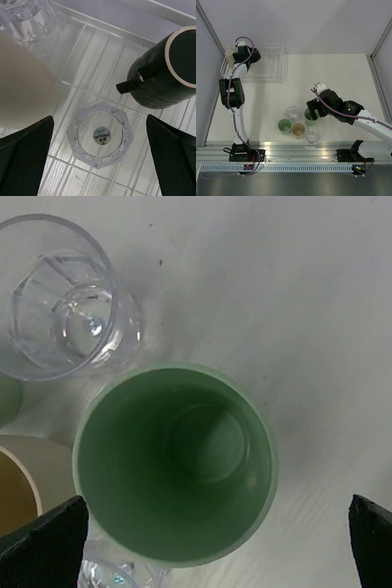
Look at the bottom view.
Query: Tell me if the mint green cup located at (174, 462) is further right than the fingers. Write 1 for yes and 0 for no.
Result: 0
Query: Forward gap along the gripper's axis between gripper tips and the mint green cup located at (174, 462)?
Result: It's 111 millimeters.
